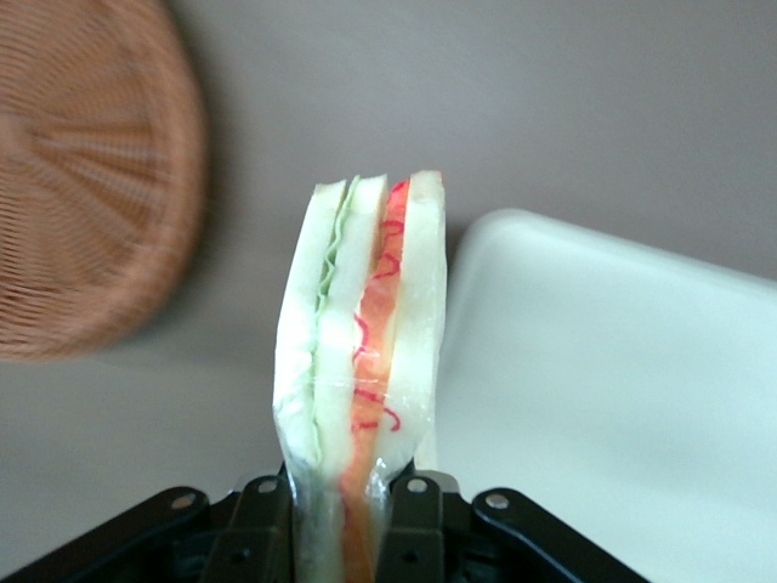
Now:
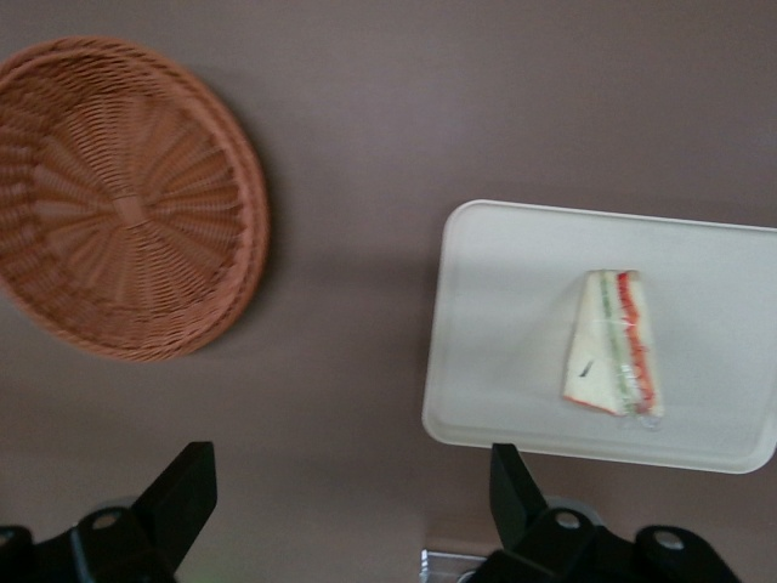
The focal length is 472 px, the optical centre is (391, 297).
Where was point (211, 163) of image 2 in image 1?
[131, 83]
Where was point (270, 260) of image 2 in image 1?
[204, 243]
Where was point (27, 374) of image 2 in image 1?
out of view
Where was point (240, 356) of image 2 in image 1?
[148, 367]
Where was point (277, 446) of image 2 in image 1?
hidden
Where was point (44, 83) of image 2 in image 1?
out of view
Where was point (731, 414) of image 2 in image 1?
out of view
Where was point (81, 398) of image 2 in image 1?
out of view
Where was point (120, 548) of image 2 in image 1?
on the gripper
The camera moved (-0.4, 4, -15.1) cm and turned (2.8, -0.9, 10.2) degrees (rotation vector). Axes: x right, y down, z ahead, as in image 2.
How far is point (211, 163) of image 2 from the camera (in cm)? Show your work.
Same point in image 1: (131, 83)
Lens distortion: small
Corrected for the turn = (131, 83) rotated by (-2.8, 0.9, -10.2) degrees = (114, 159)
Shift in x = 114 - 211 = -97 px
Pixels from centre = 114 - 391 = -277 px
Depth = (focal length × move right - pixels from centre × move ahead) / shift = (472 × (-0.4) - (-277) × (-15.1)) / (-97) = (-188.8 - 4182.7) / (-97) = -4371.5 / (-97) = 45.1 cm
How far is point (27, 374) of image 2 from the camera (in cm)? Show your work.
Same point in image 1: out of view, so can't triangulate
Estimated depth ≈ 54.1 cm
